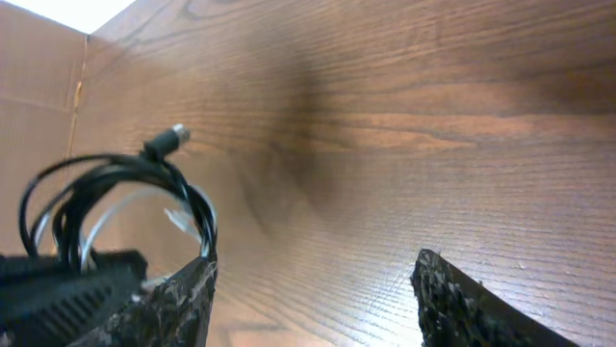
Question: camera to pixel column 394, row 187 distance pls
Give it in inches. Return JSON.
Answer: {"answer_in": 10.3}

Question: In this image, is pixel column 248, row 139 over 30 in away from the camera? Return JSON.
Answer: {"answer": false}

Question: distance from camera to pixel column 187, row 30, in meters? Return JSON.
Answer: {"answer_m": 0.514}

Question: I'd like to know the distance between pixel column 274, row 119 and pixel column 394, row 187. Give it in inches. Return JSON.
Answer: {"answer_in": 6.5}

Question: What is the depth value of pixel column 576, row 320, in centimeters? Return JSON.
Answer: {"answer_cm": 18.3}

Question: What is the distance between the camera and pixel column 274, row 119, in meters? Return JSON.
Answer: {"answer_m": 0.360}

